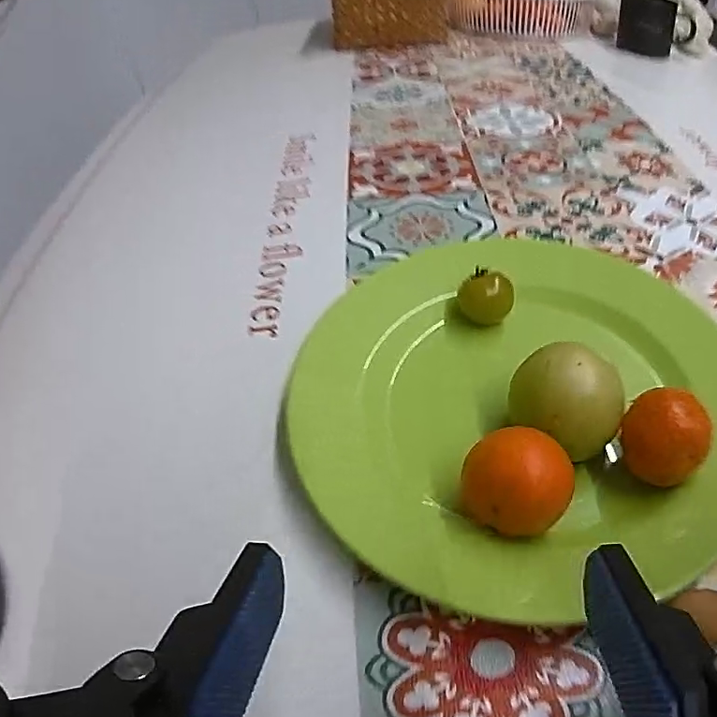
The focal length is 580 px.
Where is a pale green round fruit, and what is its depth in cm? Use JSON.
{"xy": [566, 401], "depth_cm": 21.8}
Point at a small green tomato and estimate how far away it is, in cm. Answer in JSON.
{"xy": [484, 298], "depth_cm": 28.1}
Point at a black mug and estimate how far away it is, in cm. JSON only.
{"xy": [646, 24], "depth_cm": 64.2}
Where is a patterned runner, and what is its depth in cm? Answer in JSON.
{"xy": [515, 165], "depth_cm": 42.7}
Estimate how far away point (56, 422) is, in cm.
26.9
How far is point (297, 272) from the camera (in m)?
0.340
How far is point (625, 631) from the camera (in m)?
0.093
